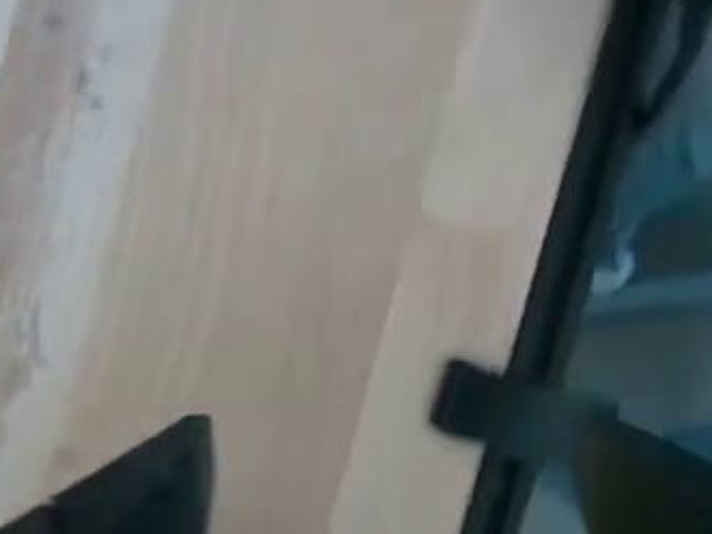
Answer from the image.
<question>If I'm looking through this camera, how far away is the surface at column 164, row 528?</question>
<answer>Roughly 8.0 centimetres from the viewpoint.</answer>
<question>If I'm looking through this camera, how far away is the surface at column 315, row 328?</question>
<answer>Roughly 23.0 centimetres from the viewpoint.</answer>
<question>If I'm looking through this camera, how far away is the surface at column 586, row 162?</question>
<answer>Roughly 24.2 centimetres from the viewpoint.</answer>
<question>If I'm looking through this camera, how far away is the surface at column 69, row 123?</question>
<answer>Roughly 22.0 centimetres from the viewpoint.</answer>
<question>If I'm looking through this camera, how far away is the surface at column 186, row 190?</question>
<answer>Roughly 22.5 centimetres from the viewpoint.</answer>
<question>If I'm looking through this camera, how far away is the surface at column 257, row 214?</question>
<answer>Roughly 22.8 centimetres from the viewpoint.</answer>
